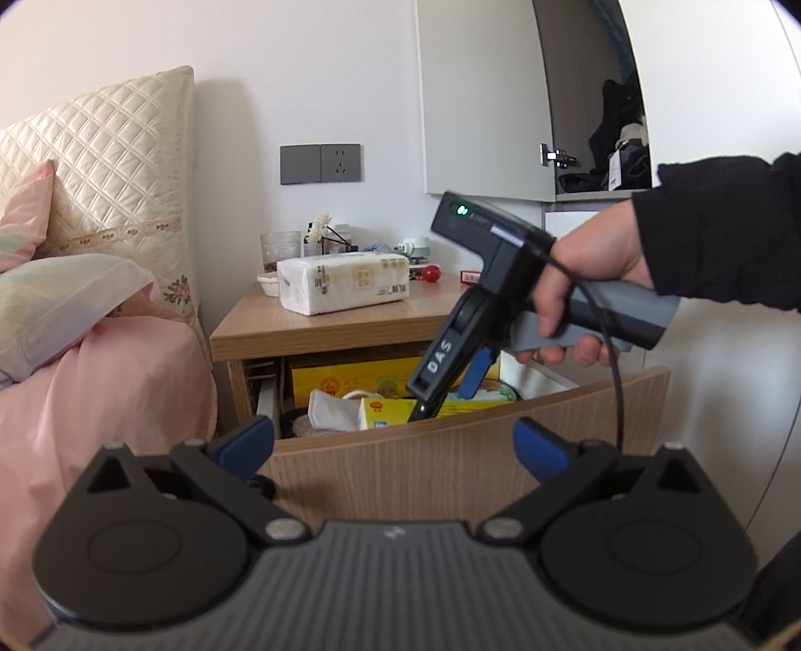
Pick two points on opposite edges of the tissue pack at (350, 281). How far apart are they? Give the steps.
True span ~ 15.8 cm
Edges: (277, 290), (409, 274)
Span in pixels = sqrt((409 - 277)**2 + (290 - 274)**2) = 133 px
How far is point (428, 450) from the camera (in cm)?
21.2
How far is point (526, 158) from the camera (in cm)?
79.9
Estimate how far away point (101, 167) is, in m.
0.464
